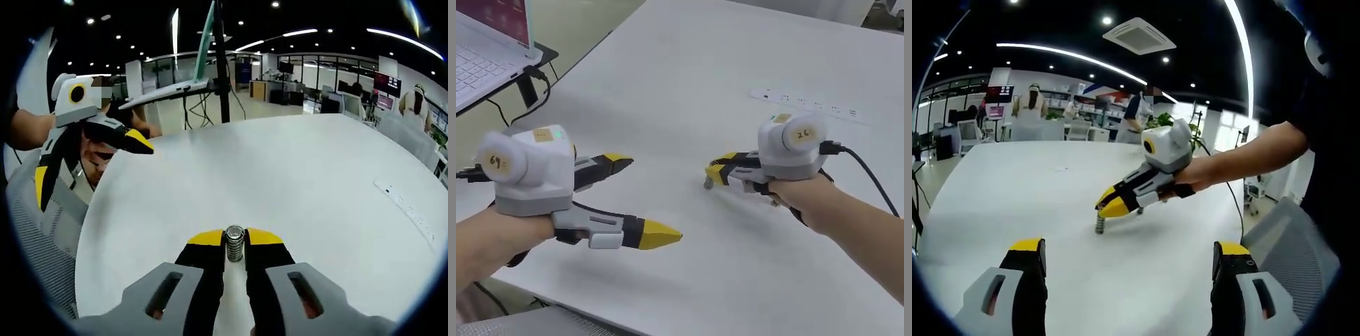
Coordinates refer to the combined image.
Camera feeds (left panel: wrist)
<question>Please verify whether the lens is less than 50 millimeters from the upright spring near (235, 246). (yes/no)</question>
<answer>no</answer>
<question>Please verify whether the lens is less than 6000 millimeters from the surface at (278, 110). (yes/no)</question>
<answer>yes</answer>
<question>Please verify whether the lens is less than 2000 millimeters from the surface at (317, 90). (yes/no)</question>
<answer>no</answer>
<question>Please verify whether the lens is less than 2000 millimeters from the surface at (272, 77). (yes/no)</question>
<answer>no</answer>
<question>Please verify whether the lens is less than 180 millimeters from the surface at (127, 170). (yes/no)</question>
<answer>no</answer>
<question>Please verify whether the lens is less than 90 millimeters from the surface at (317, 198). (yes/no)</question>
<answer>no</answer>
